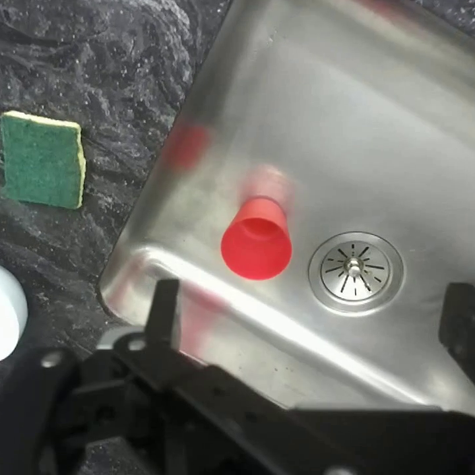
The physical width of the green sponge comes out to 7.6cm.
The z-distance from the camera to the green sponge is 43.4cm.
